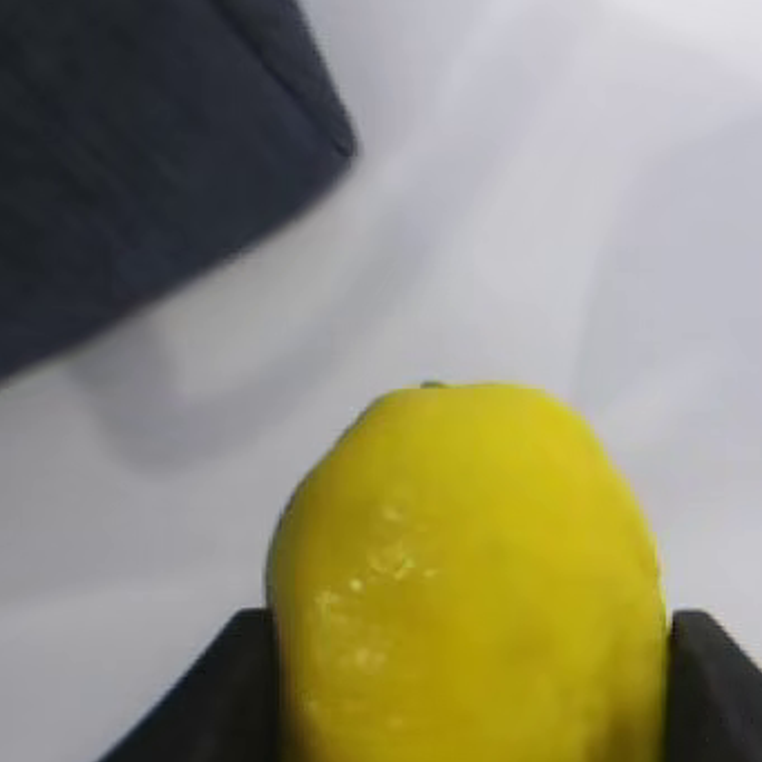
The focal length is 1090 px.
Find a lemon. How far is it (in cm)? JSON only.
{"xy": [465, 597], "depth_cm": 10.3}
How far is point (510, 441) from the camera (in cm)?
11.4
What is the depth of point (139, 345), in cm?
21.5
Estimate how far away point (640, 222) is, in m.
0.21
